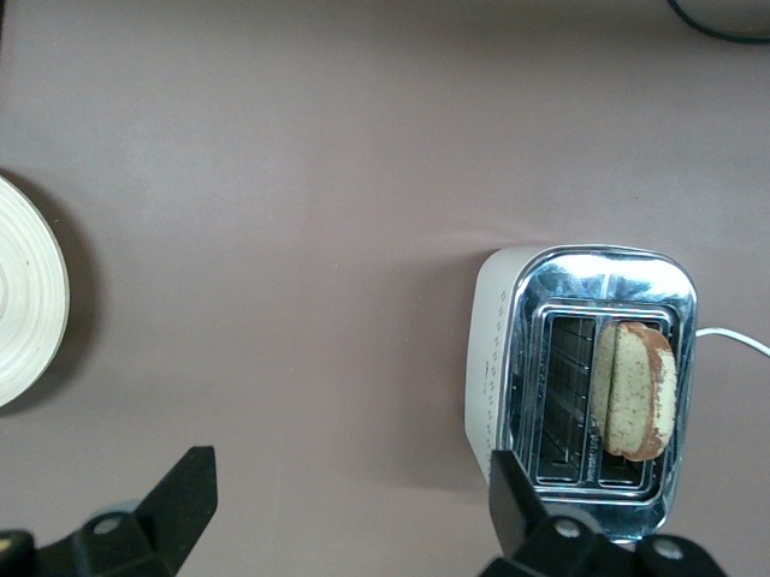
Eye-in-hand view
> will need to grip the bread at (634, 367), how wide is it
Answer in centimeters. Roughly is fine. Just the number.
6
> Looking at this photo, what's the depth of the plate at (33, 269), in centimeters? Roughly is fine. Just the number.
50
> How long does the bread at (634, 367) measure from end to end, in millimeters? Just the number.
104
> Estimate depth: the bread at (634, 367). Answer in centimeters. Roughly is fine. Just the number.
35
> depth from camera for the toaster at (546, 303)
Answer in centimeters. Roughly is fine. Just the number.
36
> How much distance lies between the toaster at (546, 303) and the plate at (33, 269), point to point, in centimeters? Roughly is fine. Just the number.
53
